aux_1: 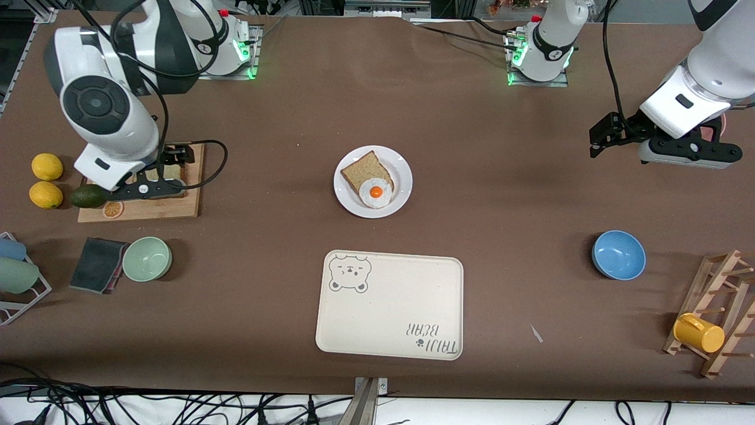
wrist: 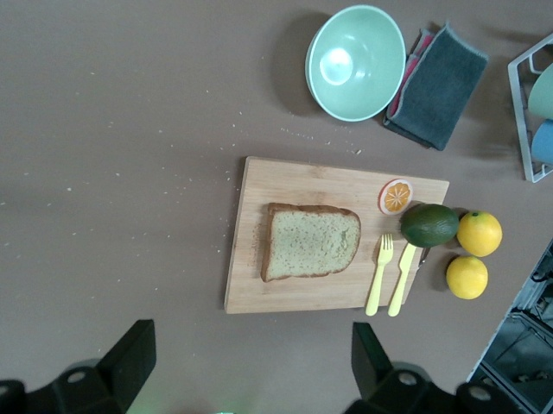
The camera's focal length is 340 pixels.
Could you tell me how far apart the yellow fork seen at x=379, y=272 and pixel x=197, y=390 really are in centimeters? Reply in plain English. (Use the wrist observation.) Straight-line distance, the yellow fork seen at x=379, y=272 to pixel x=197, y=390: 36.4 cm.
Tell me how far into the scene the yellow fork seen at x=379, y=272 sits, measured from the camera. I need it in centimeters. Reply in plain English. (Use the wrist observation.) The z-distance from the camera to the yellow fork seen at x=379, y=272 is 54.9 cm.
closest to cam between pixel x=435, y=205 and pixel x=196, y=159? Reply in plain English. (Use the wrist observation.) Of pixel x=435, y=205 and pixel x=196, y=159, the camera is closer to pixel x=196, y=159.
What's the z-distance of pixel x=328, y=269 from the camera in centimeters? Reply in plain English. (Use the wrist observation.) The camera is separated from pixel x=328, y=269 by 49.7 cm.
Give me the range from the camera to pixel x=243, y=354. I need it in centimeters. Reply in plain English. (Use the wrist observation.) Measured from the camera, pixel x=243, y=354 is 55.6 cm away.
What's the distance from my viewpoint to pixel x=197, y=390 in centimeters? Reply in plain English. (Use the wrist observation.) Relative to the camera, pixel x=197, y=390 sits at a depth of 55.8 cm.
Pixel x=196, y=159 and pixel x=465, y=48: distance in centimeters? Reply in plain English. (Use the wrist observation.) The 3D distance between pixel x=196, y=159 and pixel x=465, y=48 comes to 39.0 cm.
